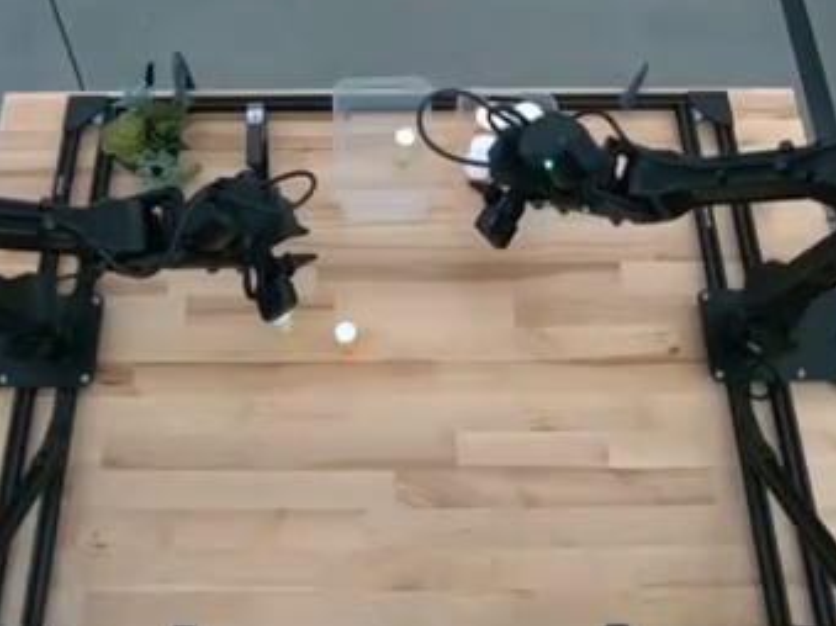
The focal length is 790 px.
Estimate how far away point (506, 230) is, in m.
0.952
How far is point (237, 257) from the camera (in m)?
0.897
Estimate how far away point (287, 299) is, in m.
0.896
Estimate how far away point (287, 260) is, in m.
0.935
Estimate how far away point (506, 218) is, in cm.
94.9
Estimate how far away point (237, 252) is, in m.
0.886
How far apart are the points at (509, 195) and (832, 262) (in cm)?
35.7
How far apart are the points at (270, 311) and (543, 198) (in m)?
0.347
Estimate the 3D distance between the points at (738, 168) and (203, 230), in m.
0.537
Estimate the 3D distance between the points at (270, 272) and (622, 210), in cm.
40.7
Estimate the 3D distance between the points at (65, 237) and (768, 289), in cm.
76.2
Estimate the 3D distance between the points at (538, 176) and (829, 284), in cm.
32.7
